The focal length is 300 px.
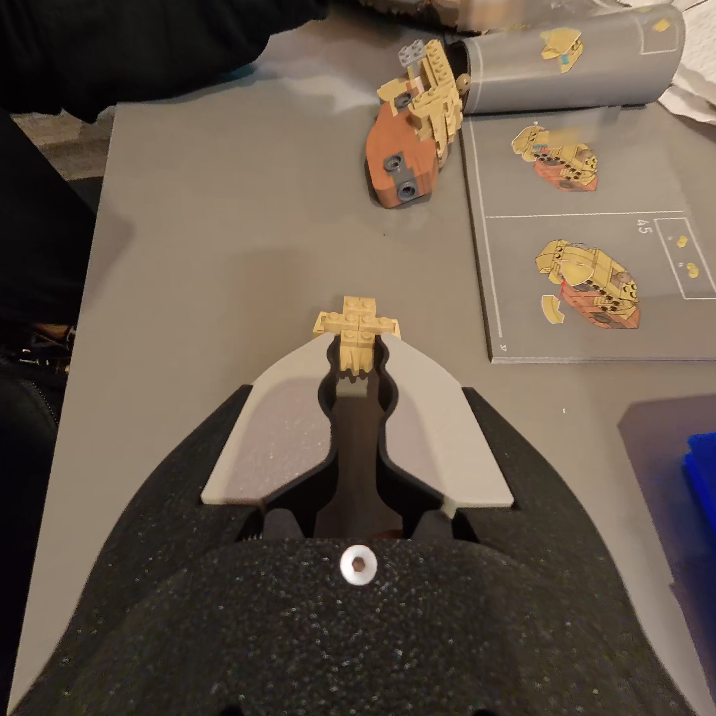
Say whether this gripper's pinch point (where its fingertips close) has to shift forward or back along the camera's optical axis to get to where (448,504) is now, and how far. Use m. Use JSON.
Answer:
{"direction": "back", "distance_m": 0.081}

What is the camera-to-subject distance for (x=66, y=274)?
19.8 centimetres

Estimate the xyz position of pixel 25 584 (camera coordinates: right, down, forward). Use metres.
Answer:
(-0.160, 0.109, 0.145)

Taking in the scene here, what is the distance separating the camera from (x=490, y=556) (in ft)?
0.168

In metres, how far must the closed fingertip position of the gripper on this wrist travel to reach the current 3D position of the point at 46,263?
0.206

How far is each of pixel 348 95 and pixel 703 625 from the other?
369mm

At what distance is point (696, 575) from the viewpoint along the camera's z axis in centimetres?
12.4

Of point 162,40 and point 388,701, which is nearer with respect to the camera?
point 388,701

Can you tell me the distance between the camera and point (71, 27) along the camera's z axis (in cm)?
21.9

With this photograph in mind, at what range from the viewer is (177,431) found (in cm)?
16.0

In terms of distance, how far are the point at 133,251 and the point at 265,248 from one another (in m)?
0.091

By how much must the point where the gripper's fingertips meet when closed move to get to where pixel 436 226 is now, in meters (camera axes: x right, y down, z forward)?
(0.051, -0.075, 0.049)

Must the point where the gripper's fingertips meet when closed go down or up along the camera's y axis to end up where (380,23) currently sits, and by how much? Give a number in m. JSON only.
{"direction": "up", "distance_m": 0.292}

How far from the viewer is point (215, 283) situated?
7.49 inches

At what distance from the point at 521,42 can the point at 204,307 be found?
0.259m

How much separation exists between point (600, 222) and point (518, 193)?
51 millimetres

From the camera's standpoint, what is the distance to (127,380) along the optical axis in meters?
0.172

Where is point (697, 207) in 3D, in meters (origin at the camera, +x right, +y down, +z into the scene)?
(0.205, -0.091, 0.182)

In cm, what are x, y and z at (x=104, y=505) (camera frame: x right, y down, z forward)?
(-12.6, 7.4, 15.0)

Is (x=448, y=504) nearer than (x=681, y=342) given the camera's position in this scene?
Yes

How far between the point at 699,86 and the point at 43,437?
0.462 meters

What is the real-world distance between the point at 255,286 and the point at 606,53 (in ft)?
0.853

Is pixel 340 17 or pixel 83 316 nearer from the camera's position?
pixel 83 316

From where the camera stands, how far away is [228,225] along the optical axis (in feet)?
0.673

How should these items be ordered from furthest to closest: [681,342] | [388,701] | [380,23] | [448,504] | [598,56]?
[380,23]
[598,56]
[681,342]
[448,504]
[388,701]

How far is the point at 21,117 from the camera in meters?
1.470

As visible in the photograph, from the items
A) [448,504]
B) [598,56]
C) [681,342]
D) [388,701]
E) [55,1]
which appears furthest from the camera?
[55,1]
